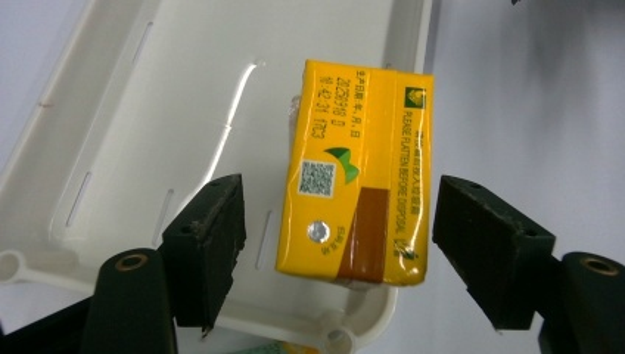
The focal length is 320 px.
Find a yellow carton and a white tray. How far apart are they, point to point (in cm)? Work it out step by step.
Yellow carton: at (357, 198), depth ≈ 8.9 cm
White tray: at (142, 129), depth ≈ 21.0 cm
Offset across the image ≈ 13.0 cm
Depth offset = 21.0 − 8.9 = 12.1 cm
Total distance = √(offset across the image² + depth offset²) = √(13.0² + 12.1²) = 17.8 cm
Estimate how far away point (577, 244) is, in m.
0.193
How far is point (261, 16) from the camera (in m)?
0.233
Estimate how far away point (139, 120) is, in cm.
21.2
